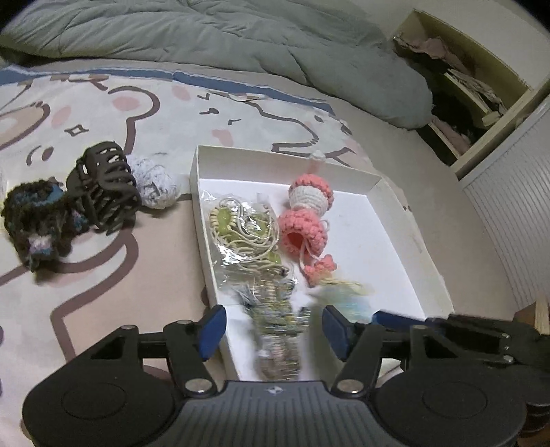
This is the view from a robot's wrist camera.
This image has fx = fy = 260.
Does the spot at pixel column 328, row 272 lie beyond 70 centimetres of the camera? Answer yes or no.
No

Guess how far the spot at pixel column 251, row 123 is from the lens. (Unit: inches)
15.6 inches

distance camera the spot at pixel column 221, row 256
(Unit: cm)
22.1 centimetres

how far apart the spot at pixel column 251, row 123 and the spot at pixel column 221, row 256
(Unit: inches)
11.1 inches

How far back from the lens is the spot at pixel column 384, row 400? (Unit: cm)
5.2 centimetres

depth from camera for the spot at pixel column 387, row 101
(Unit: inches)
30.8 inches

